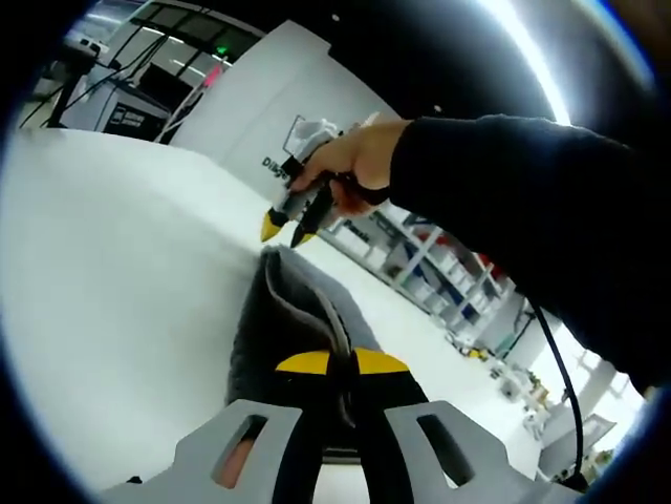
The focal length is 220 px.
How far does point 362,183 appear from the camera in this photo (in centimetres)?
22.4

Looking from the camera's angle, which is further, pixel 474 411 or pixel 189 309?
pixel 474 411

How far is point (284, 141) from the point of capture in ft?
7.704

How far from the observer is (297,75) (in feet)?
6.754

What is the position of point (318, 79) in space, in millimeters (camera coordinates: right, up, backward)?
(-267, 2138, -2155)

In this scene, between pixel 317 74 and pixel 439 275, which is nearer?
pixel 317 74

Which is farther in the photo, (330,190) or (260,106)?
(260,106)

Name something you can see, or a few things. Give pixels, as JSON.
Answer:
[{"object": "towel", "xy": [299, 315]}, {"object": "dark sleeve", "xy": [524, 210]}]

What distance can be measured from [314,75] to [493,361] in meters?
3.358

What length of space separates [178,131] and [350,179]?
2762 mm

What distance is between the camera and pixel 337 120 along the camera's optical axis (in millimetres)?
2434

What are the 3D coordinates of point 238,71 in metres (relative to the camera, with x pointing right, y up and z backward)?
(-1.209, 2.143, -1.801)

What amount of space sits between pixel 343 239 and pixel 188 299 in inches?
97.03

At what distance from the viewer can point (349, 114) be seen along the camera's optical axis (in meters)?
2.453

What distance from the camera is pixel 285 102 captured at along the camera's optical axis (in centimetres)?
216.9

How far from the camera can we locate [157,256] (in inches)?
5.82

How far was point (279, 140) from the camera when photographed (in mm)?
2327

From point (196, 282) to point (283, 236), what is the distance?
0.396 meters
